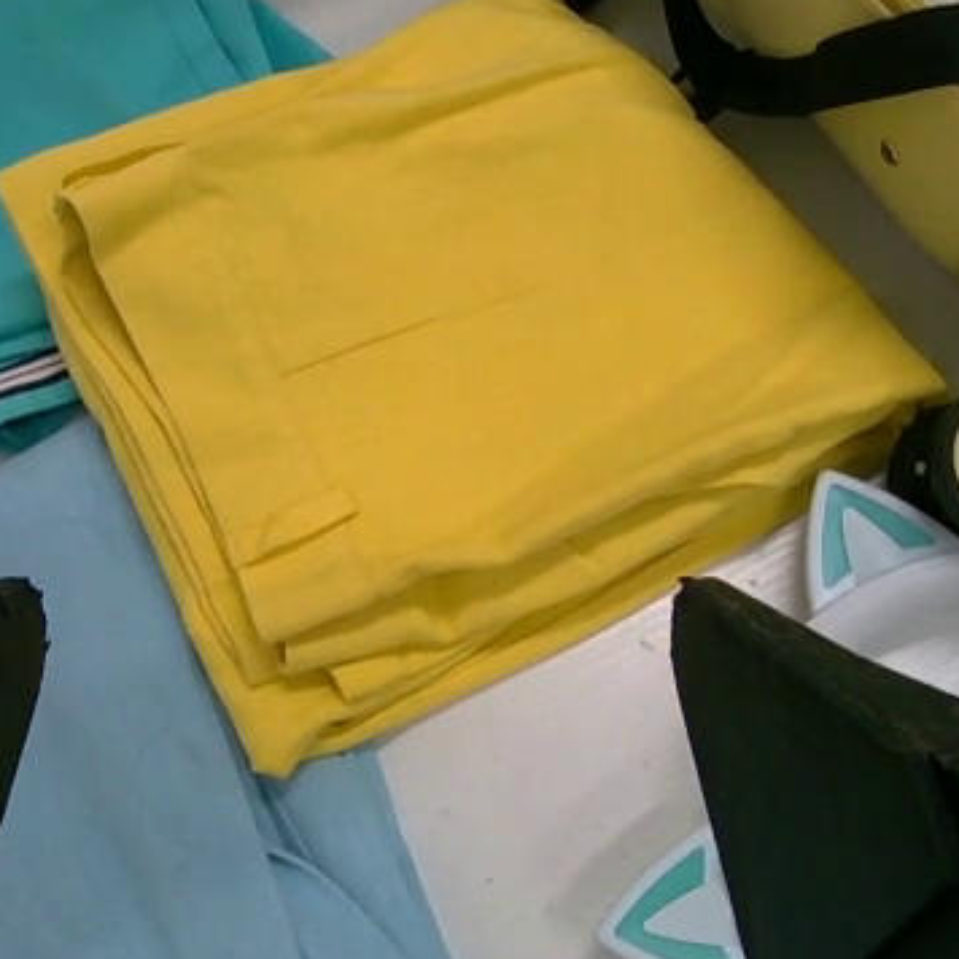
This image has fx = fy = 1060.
Question: Should a person facing the camera turn left to look at the cat ear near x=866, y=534?
Answer: yes

Question: If you stood in front of the camera looking at it, would the cat ear be on your left?
Answer: yes

